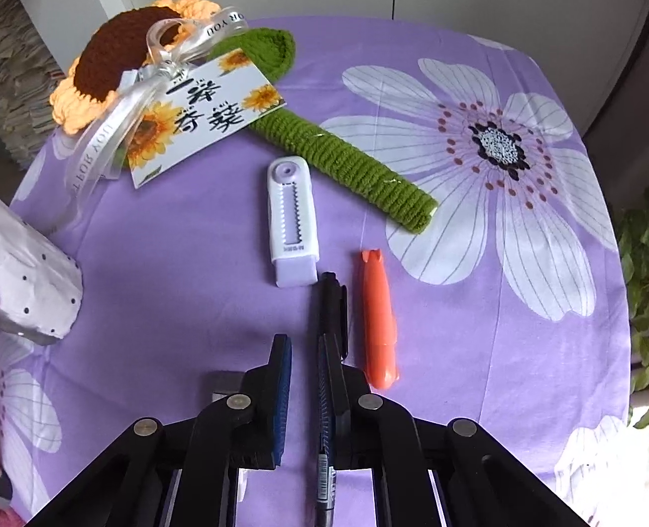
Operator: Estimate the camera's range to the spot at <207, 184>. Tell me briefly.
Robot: It's roughly 0.183 m from the lens.
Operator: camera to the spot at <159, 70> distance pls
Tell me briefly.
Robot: Its depth is about 0.167 m.
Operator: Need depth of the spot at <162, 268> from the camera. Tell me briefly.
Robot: Its depth is about 0.161 m.
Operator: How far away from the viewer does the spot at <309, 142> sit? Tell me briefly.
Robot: It's roughly 0.164 m from the lens.
